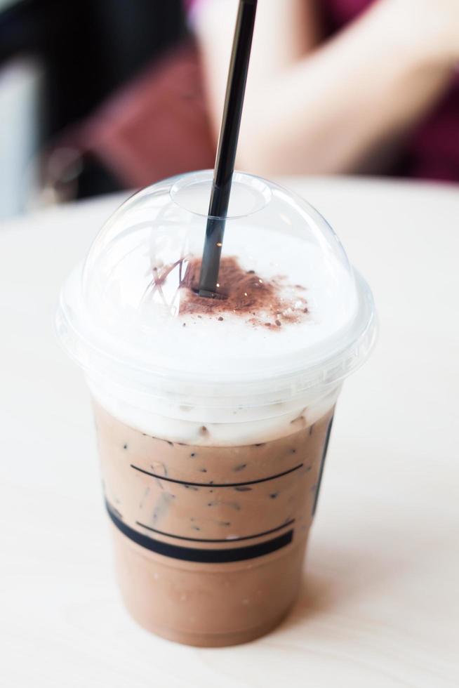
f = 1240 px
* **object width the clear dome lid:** 9.9 cm
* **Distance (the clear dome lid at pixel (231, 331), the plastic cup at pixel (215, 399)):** 2.3 cm
